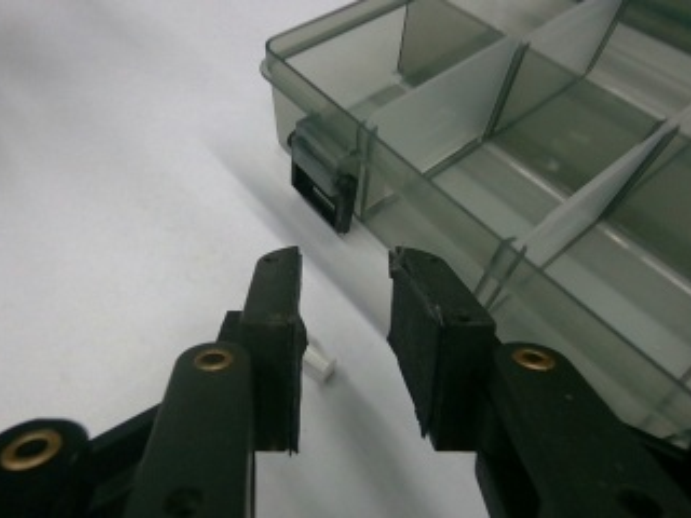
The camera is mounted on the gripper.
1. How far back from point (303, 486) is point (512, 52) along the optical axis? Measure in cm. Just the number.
3.4
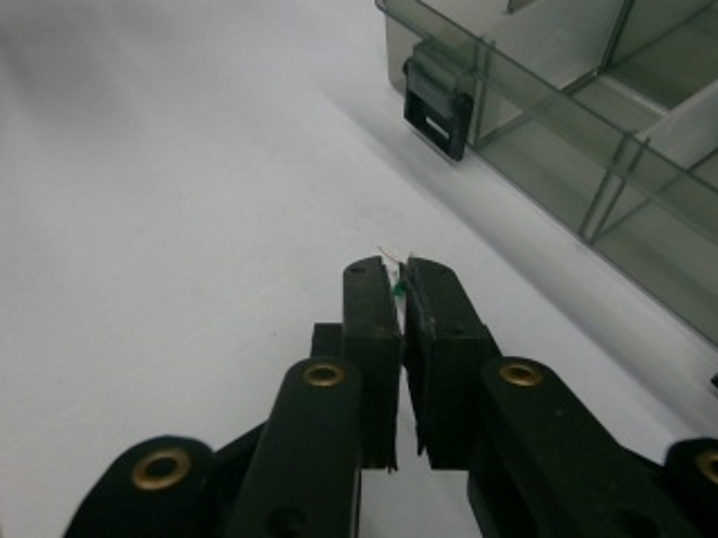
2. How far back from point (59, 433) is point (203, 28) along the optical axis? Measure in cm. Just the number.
9.5
